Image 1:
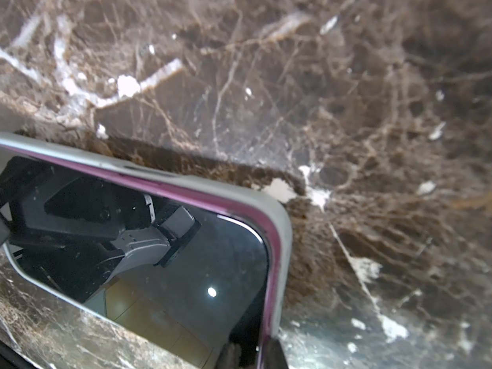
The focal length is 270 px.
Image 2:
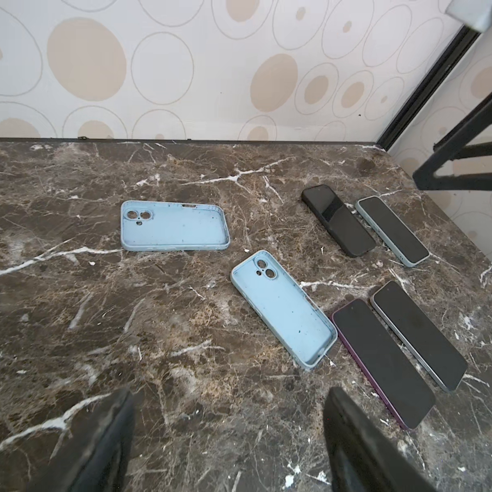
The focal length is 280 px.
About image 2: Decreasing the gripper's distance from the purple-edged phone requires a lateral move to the right.
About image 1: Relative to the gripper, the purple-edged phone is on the left.
